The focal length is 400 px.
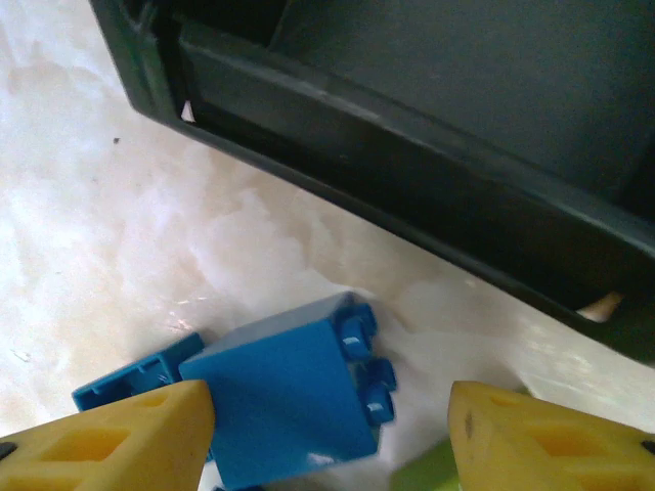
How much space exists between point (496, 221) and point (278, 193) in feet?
0.215

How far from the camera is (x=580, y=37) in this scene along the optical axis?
0.096 meters

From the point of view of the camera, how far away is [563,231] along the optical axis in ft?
0.212

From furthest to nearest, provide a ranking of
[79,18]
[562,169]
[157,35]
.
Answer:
[79,18]
[562,169]
[157,35]

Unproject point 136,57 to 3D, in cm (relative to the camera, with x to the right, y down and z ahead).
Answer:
(-3.6, -3.6, 7.5)

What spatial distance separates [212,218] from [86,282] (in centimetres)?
5.1

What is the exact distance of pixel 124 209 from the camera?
0.128 m

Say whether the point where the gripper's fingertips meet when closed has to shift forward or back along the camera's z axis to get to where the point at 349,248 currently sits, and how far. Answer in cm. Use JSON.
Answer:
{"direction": "forward", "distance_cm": 2.1}

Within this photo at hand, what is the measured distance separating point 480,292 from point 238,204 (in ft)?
0.240

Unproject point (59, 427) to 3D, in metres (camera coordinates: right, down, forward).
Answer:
(-0.046, 0.031, 0.069)

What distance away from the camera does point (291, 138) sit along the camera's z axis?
0.253 ft

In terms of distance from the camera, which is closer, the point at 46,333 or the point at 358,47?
the point at 358,47

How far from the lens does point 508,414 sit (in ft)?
0.239

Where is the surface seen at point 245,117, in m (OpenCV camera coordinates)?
(-0.016, -0.026, 0.078)

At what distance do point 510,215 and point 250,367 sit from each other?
2.42 inches

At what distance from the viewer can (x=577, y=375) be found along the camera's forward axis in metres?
0.105

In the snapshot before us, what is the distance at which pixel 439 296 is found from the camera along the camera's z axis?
111 mm

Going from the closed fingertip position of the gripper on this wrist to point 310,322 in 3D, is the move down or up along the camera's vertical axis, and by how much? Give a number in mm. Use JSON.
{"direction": "up", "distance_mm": 20}

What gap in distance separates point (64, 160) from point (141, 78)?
7.1 centimetres

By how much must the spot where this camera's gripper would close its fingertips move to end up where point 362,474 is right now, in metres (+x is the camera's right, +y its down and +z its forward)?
(0.010, 0.032, 0.026)

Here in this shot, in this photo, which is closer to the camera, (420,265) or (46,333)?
(420,265)

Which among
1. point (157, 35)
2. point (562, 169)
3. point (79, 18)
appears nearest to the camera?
point (157, 35)

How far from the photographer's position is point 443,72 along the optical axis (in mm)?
103

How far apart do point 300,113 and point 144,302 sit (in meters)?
0.089

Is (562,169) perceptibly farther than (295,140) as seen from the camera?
Yes

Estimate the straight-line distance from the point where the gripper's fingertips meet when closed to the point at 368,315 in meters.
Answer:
0.025

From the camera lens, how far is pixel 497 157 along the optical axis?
6.4 centimetres
